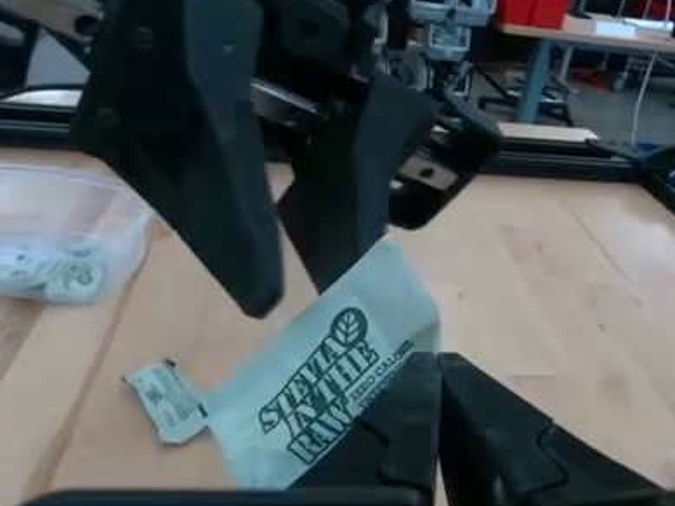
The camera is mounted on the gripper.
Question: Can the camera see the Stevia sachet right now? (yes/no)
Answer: yes

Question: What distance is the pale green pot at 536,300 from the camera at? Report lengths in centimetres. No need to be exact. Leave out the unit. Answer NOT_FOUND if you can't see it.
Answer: NOT_FOUND

